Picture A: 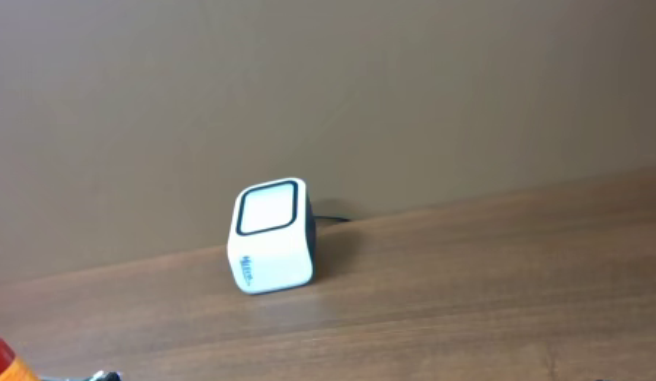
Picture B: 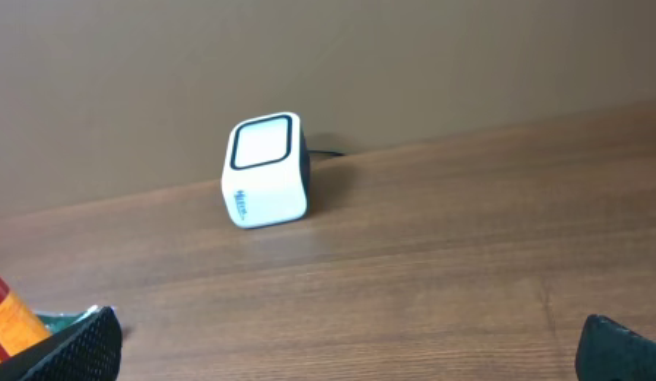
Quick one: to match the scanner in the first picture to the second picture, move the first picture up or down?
Up

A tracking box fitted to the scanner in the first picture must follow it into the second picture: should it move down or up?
Up

